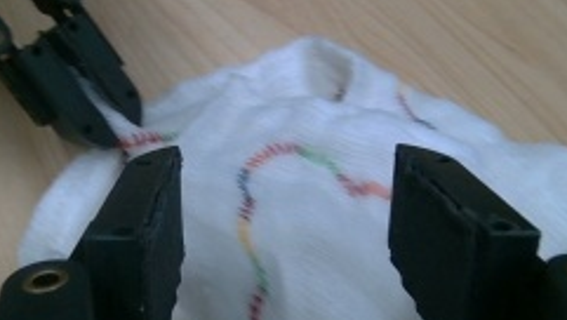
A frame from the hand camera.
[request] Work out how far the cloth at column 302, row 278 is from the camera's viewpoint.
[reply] Depth: 13.0 centimetres.
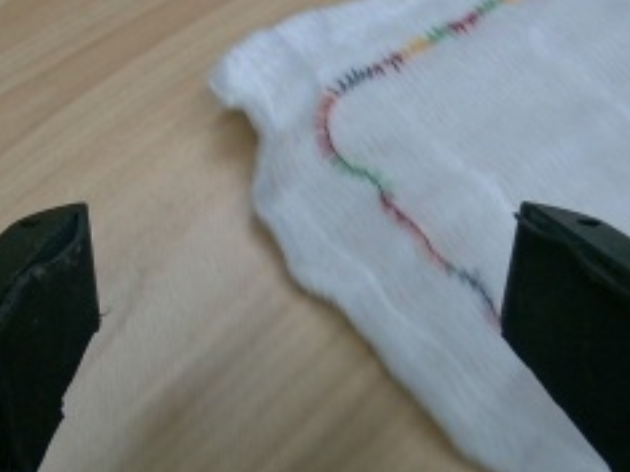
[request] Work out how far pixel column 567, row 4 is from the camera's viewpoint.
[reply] Depth: 19.6 centimetres.
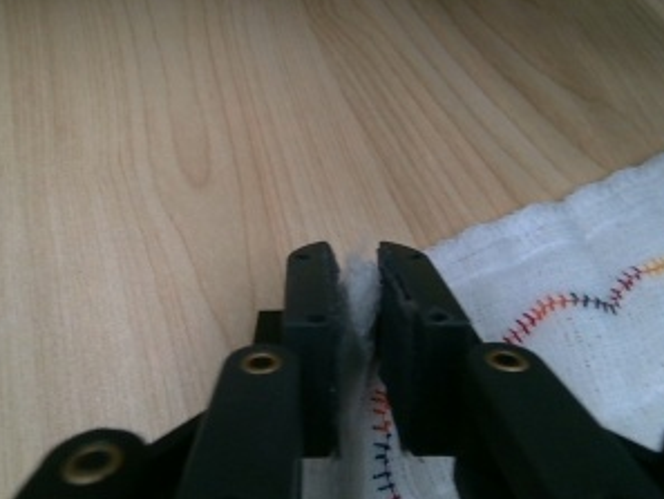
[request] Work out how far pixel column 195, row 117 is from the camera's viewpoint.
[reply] Depth: 13.5 centimetres.
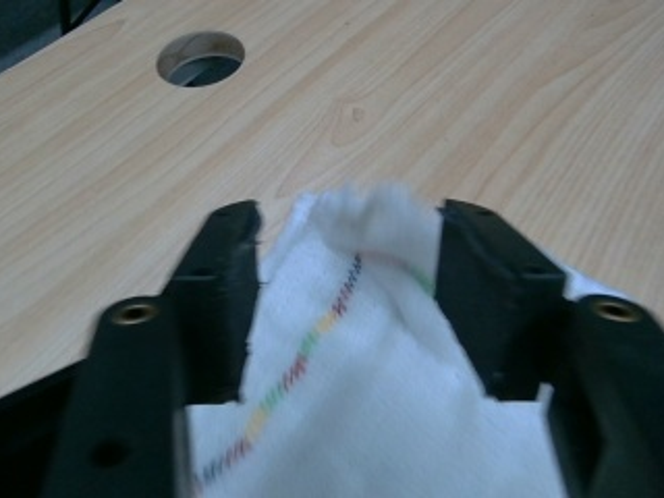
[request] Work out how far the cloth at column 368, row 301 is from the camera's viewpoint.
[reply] Depth: 17.3 centimetres.
